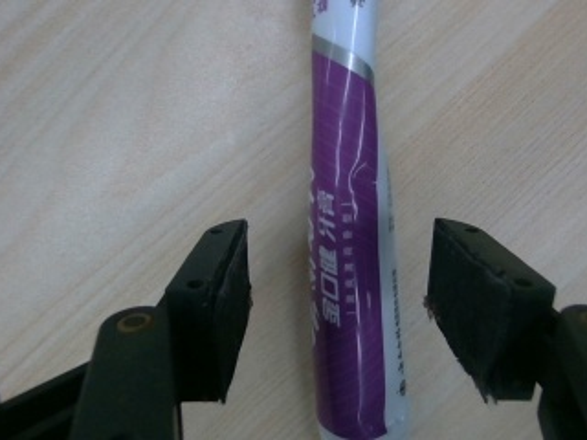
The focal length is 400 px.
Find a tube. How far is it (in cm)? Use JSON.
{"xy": [354, 314], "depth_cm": 10.8}
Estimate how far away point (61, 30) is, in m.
0.122
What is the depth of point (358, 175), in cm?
10.3
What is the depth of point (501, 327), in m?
0.071
